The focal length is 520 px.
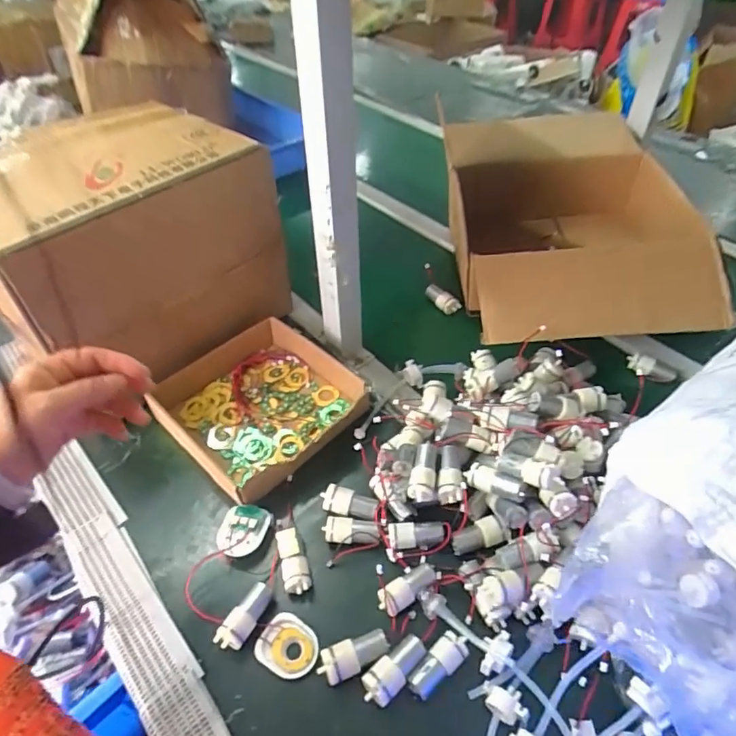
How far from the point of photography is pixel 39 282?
0.699 meters

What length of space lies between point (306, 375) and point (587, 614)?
451mm

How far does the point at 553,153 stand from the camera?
38.34 inches

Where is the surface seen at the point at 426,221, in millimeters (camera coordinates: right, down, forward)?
(117, -294, 1045)

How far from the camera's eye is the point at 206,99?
1160 millimetres

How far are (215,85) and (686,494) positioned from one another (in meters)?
1.183

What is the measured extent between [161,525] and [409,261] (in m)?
0.699

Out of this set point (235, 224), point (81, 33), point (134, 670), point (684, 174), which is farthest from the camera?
point (684, 174)

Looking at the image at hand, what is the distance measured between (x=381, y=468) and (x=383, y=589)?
135 mm

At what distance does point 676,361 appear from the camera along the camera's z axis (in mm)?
760

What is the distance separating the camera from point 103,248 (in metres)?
0.662

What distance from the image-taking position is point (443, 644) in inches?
19.18

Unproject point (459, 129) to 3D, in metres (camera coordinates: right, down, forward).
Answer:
(0.174, -0.454, 0.987)

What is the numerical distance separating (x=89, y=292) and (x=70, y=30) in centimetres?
79.0

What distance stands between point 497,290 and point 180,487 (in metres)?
0.703

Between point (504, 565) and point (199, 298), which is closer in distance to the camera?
point (504, 565)

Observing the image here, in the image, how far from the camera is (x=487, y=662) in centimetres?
46.9

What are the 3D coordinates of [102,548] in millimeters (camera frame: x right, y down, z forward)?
(-296, 201, 579)

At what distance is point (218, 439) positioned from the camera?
0.669 metres

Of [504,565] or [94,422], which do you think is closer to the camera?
[94,422]

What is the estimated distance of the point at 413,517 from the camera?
1.896ft

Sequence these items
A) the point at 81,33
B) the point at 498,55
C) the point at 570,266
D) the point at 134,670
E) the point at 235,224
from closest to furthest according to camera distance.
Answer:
1. the point at 134,670
2. the point at 235,224
3. the point at 570,266
4. the point at 81,33
5. the point at 498,55
